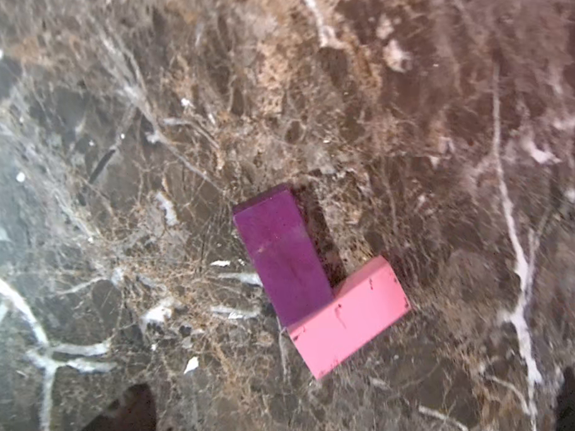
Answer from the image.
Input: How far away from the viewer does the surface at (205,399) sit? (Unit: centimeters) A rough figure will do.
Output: ~24 cm
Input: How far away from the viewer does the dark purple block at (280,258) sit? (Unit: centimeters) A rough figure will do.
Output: ~21 cm
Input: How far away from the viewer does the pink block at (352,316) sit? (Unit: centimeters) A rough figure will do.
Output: ~22 cm
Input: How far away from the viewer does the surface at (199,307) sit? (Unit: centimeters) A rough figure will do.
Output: ~22 cm
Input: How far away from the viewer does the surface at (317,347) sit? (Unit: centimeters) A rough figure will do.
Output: ~22 cm
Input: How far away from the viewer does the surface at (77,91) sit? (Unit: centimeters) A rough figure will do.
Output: ~19 cm
